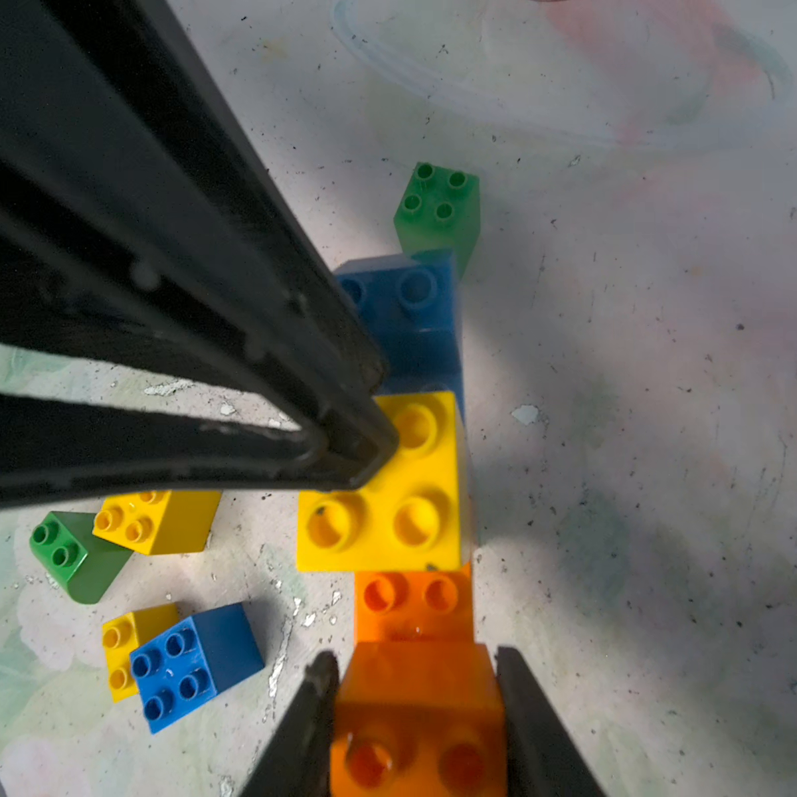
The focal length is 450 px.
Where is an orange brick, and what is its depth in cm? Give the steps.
Pixel: (420, 718)
Endpoints: (335, 718), (504, 718)
Apparent span = 504 - 335 = 169 px
Actual span: about 2.8 cm
Depth = focal length * actual span / apparent span = 450 * 2.8 / 169 = 7.5 cm
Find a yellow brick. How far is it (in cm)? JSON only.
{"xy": [159, 521], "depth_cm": 19.9}
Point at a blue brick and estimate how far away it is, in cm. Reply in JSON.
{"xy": [203, 657], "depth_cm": 18.1}
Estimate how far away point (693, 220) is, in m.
0.234
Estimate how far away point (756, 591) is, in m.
0.191
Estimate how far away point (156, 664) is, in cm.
18.4
